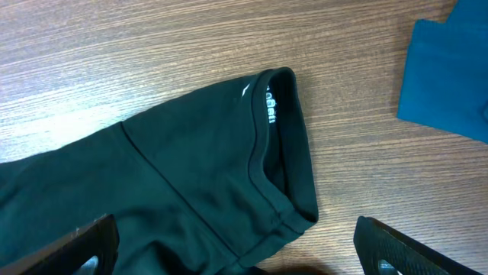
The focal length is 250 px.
Seen from the hand camera, aiming at the teal-blue garment seen at <443, 104> calls for a shift up.
The distance from the fingertips to the dark fabric seen at <171, 170> is 14 cm.
In the gripper's forward direction, the gap from the tips to the teal-blue garment seen at <443, 104> measures 11 cm.
